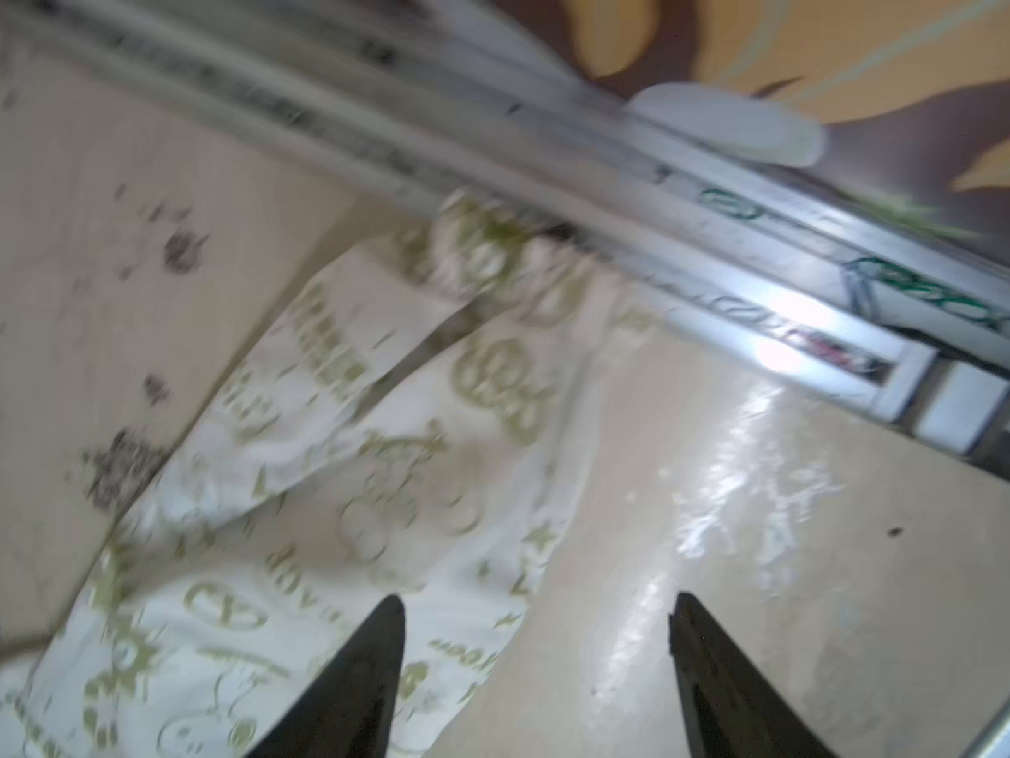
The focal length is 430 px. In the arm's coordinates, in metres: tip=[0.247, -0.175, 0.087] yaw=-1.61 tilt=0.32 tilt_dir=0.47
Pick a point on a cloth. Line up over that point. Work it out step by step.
Cloth: pixel (130, 677)
Where the gripper would land: (568, 473)
Error right in the picture ≈ -0.206 m
Error up in the picture ≈ -0.102 m
Picture right, in the arm's axes = (cos(yaw), sin(yaw)) = (cos(-1.61), sin(-1.61)) = (-0.039, -0.999)
Picture up, in the arm's axes = (-sin(yaw), cos(yaw)) = (0.999, -0.039)
Move = error right × picture right + error up × picture up = -0.206 × (-0.039, -0.999) + (-0.102) × (0.999, -0.039) = (-0.094, 0.210) m
Goal = tip + move = (0.247, -0.175) + (-0.094, 0.210) = (0.153, 0.035) m
Distance to move = √((-0.094)² + 0.210²) = 0.230 m
Already lined up (within 0.02 m)? 0.230 ≥ 0.02, so no
